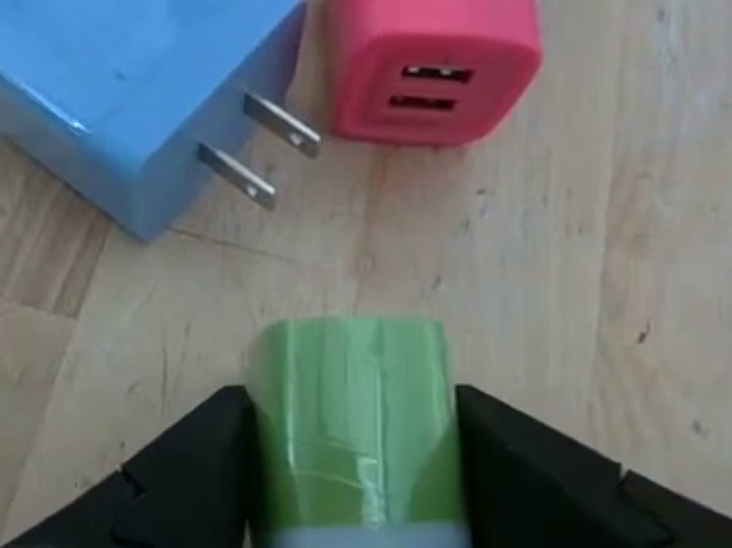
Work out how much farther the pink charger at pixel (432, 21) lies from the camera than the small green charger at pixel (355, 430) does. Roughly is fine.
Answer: 25 mm
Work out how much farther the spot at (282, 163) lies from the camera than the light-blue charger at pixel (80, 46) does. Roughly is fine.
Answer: 31 mm
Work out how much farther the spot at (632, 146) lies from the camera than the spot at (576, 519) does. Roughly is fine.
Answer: 84 mm
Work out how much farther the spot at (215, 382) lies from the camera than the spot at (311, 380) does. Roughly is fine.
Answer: 25 mm
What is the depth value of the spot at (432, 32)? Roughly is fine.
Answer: 112 mm
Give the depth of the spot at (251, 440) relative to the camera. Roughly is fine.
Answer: 93 mm
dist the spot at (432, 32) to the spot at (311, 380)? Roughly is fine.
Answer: 60 mm
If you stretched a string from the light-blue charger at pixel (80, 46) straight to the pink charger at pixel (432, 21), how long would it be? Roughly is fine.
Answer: 56 mm
